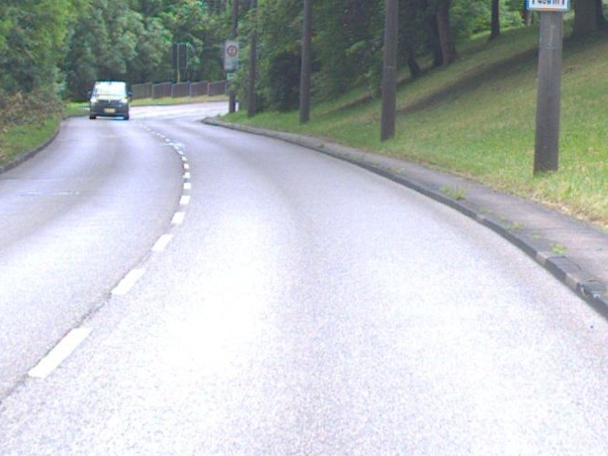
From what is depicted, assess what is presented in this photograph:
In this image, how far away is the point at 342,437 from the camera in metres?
13.8

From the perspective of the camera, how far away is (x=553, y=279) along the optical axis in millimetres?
24451

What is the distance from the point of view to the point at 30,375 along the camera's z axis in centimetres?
1650

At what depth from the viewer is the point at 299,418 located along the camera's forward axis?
14.6 metres

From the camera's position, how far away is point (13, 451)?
520 inches

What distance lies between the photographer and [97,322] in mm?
20002
